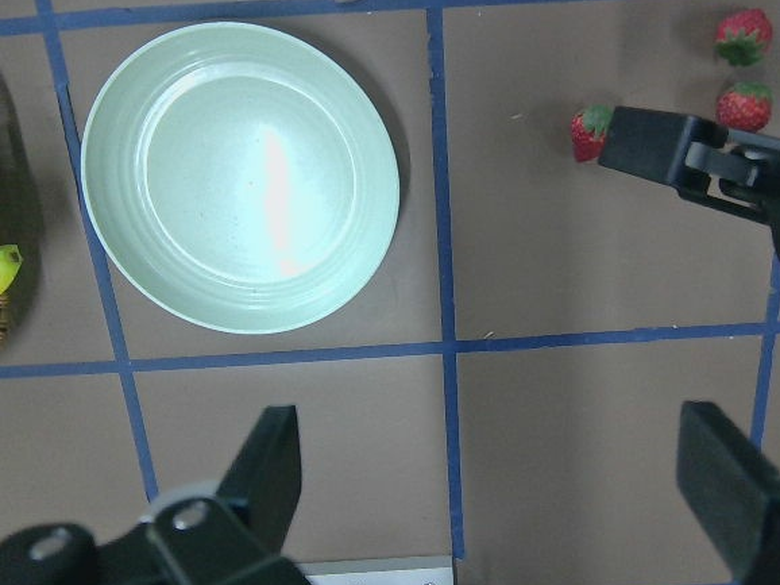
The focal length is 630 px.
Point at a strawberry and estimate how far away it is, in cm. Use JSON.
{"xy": [745, 34], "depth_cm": 37.3}
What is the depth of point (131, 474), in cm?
48.9
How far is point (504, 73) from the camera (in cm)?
40.3
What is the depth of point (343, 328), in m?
0.455
